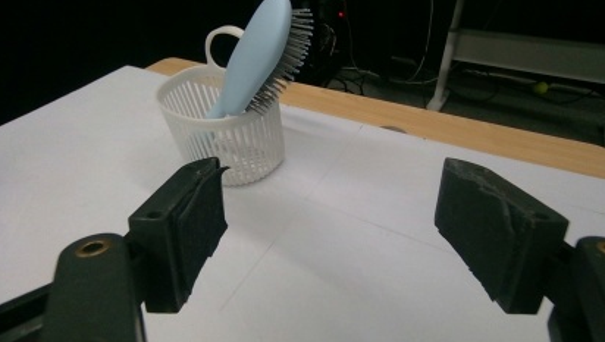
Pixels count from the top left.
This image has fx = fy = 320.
Operator: Guess how far the point at <407, 166> is from the lens. (in millimeters) Leave out the unit.
Robot: 355
Operator: What depth would a depth sensor at the camera report for the point at <118, 173>? (in millimeters) Leave out the unit.
Robot: 387
Operator: Need depth of the point at <394, 311> from the camera. (in millimeters) Leave out the unit.
Robot: 238
Operator: For the point at <382, 60> and the point at <573, 226>, how much farther from the camera is the first? (in millimeters) Leave out the unit.
Robot: 1530
Operator: How far into the scene is the point at <179, 228>, counting from the camera? (in millimeters) Leave out the unit.
Robot: 70
Operator: distance camera the point at <146, 275>
(in millimeters) Leave out the unit.
Robot: 69
Operator: how far is the point at <382, 60> from the point at <179, 228> in real life
(in millimeters) Leave out the unit.
Robot: 1914
